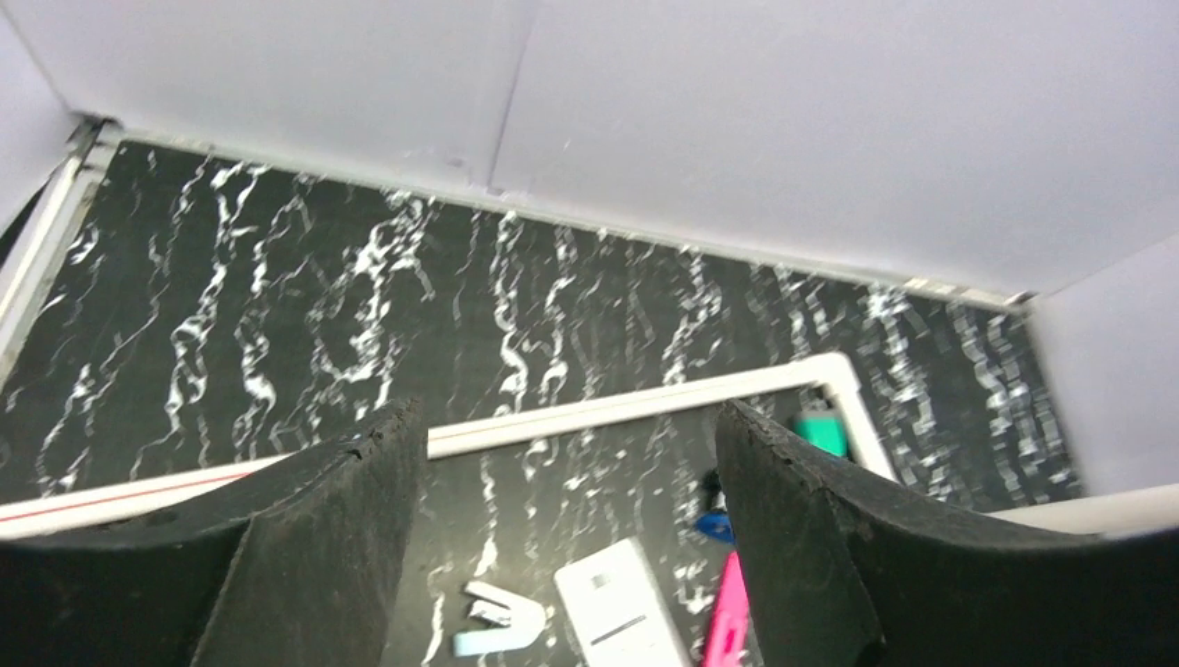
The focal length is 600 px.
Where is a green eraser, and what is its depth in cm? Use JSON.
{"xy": [816, 424], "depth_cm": 62.2}
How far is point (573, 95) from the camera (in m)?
0.545
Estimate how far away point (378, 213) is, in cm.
60.9
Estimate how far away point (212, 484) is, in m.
0.448
